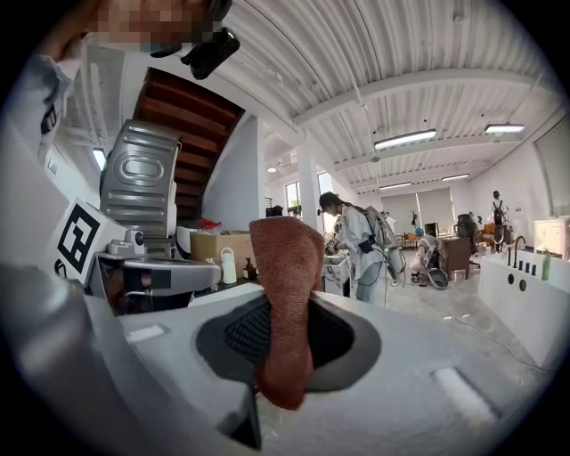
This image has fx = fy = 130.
The cloth at (x=285, y=268) — depth? Reply in plain English.
From where the picture was taken, the cloth at (x=285, y=268) is about 0.09 meters away.
What's the camera depth reading for the spot at pixel (x=286, y=272)? Reply in plain English.
As far as I can tell, the spot at pixel (x=286, y=272) is 0.09 meters from the camera.
camera to the spot at pixel (x=191, y=175) distance pls
Reply in plain English.
In this image, the depth of the spot at pixel (x=191, y=175) is roughly 1.83 meters.
